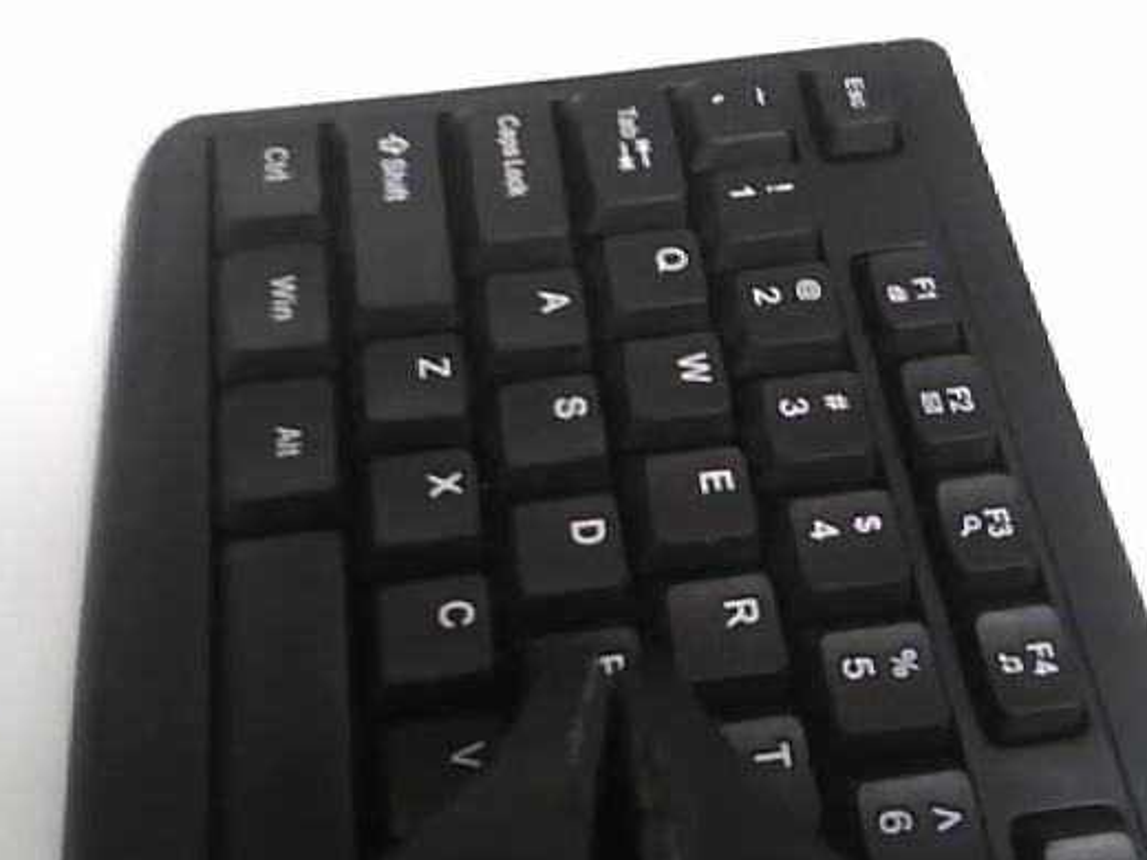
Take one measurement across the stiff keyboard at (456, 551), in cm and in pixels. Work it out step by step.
Actual size ≈ 14.1 cm
Edge pixels: (95, 551), (1117, 551)
Size in pixels = 1117 − 95 = 1022 px
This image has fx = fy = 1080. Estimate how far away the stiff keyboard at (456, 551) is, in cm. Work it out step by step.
Depth = focal length × actual size / size in pixels = 1080 × 14.1 / 1022 = 14.9 cm
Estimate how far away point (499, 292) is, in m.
0.162
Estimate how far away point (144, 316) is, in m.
0.166
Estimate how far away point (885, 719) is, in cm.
13.7
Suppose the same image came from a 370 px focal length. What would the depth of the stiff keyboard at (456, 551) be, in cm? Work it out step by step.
Depth = focal length × actual size / size in pixels = 370 × 14.1 / 1022 = 5.1 cm
